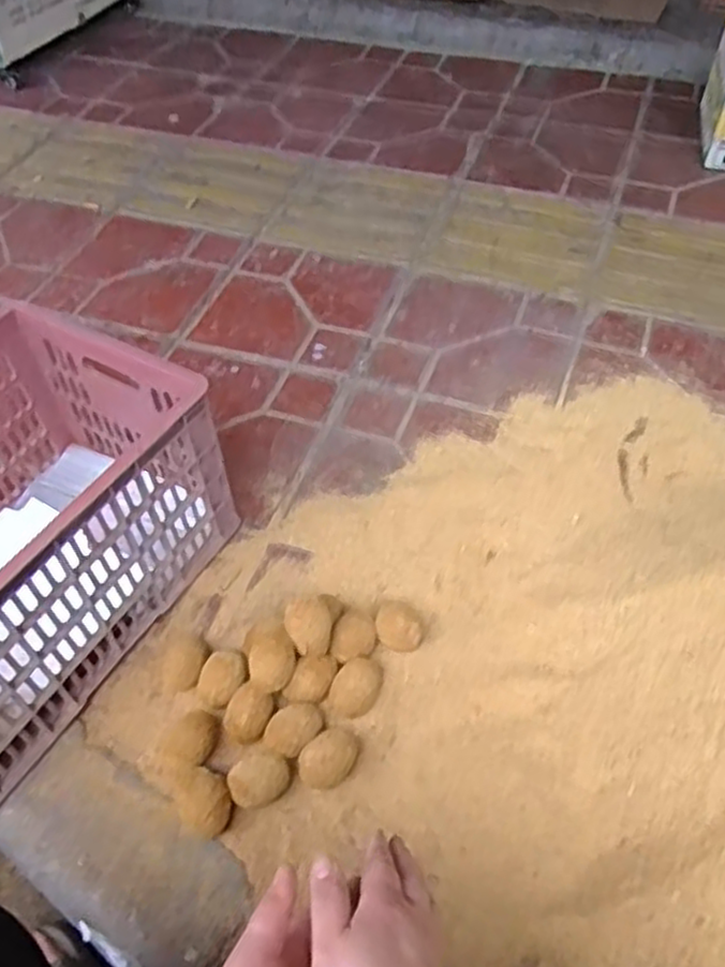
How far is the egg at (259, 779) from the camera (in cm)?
76.2
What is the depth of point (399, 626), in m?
0.84
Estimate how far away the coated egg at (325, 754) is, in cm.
76.9
